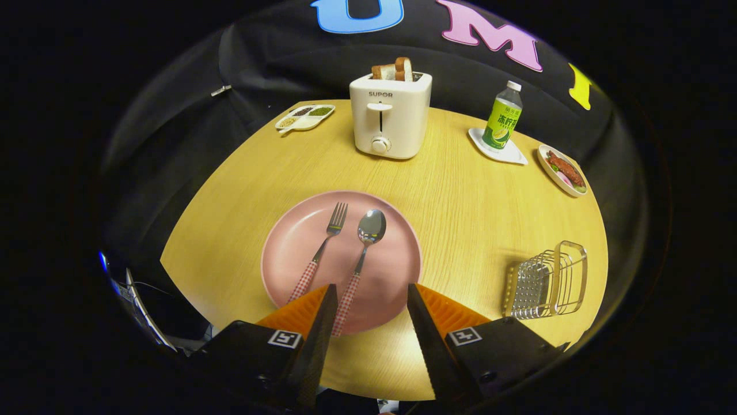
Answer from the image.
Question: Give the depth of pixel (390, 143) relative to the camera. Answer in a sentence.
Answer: In this image, the depth of pixel (390, 143) is roughly 300 millimeters.

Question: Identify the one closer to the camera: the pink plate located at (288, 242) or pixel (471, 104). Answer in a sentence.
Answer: Out of the pink plate located at (288, 242) and pixel (471, 104), closest to the camera is the pink plate located at (288, 242).

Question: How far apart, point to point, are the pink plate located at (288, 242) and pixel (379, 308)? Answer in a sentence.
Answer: The vector from the pink plate located at (288, 242) to pixel (379, 308) has a length of 153 millimeters.

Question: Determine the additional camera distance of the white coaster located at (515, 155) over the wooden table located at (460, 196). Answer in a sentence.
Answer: Along the optical axis, the white coaster located at (515, 155) is offset behind the wooden table located at (460, 196) by 56 millimeters.

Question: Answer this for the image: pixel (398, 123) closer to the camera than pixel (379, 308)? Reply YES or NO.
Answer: NO

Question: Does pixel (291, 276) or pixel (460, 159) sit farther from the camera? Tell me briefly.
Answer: For pixel (291, 276) versus pixel (460, 159), the deeper object is pixel (460, 159).

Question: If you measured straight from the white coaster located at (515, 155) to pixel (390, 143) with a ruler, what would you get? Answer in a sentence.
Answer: The distance from the white coaster located at (515, 155) to pixel (390, 143) is 318 millimeters.

